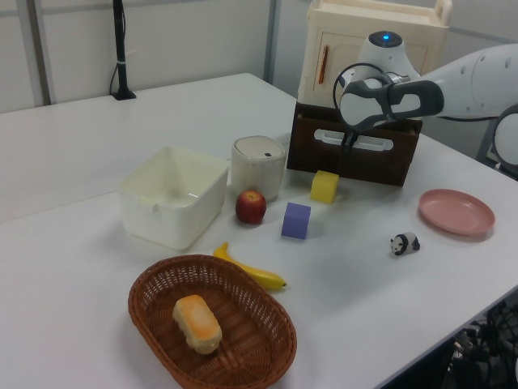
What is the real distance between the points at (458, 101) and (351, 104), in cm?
22.3
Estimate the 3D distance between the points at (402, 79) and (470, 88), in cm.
22.6
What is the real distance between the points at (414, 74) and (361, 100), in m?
0.136
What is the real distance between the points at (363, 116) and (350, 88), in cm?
6.3
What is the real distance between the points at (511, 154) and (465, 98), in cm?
16.8
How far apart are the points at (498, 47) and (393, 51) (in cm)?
25.8
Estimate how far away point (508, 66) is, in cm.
70.9
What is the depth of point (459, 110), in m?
0.809
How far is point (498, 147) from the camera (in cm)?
67.1
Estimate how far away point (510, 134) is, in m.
0.645
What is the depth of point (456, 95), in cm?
79.4
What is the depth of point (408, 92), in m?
0.849
